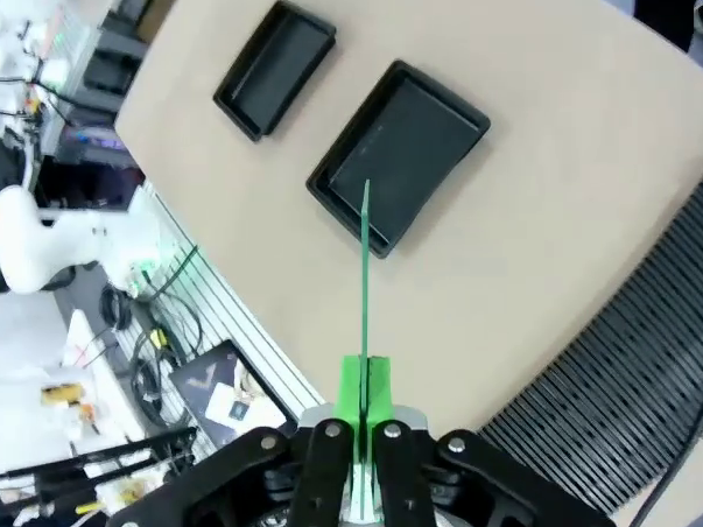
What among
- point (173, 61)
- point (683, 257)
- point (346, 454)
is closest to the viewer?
point (346, 454)

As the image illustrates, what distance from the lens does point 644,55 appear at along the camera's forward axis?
32.2 centimetres

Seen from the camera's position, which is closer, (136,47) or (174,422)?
(174,422)

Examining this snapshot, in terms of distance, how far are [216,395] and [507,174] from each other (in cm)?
61.9

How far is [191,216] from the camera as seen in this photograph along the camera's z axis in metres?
0.660

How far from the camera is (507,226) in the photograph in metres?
0.410

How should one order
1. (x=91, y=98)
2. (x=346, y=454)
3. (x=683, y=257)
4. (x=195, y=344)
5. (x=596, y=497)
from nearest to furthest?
1. (x=346, y=454)
2. (x=683, y=257)
3. (x=596, y=497)
4. (x=195, y=344)
5. (x=91, y=98)

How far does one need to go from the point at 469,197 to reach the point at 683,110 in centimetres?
26.1

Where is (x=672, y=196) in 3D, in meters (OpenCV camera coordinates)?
(0.315, -0.067, 0.320)

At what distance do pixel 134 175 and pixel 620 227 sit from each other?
8.497ft

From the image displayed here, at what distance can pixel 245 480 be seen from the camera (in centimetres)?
9.0

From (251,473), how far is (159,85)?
0.838 metres

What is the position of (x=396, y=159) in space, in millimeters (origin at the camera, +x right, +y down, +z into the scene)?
(53, -121, 471)

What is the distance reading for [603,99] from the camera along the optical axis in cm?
35.1

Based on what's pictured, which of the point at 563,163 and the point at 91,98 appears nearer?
the point at 563,163

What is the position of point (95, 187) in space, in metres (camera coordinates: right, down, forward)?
(-1.683, -0.504, 2.345)

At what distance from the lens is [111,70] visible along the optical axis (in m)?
1.940

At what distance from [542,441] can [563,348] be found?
0.099 meters

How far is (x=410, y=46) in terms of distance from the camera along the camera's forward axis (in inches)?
18.05

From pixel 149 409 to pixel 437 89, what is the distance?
3.232ft

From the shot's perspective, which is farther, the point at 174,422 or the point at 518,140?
the point at 174,422

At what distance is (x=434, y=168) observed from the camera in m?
0.448

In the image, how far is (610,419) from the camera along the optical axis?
333 millimetres
